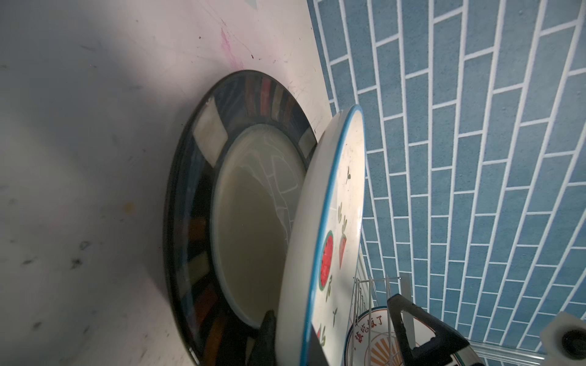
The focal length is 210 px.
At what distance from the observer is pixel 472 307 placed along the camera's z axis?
636 mm

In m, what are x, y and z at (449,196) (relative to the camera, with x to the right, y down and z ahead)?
(0.371, -0.007, 0.464)

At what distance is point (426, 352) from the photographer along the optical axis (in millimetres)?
190

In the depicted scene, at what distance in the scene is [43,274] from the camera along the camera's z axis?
0.070 m

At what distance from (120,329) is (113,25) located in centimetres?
12.5

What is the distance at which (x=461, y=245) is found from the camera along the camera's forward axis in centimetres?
52.4

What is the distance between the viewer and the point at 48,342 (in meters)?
0.070

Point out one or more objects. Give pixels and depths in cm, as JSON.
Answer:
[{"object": "counter", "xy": [79, 127], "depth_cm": 8.0}]

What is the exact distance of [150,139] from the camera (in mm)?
103

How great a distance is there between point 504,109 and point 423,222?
10.52 inches

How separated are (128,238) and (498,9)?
1.626ft

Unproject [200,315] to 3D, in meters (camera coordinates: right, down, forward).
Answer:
(-0.040, 0.051, 0.098)

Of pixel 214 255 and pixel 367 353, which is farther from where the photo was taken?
pixel 367 353

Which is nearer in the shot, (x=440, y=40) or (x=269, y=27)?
(x=269, y=27)

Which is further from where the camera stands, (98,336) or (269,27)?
(269,27)

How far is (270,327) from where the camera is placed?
79 mm

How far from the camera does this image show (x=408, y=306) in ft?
0.660

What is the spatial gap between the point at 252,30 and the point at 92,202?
0.190 meters
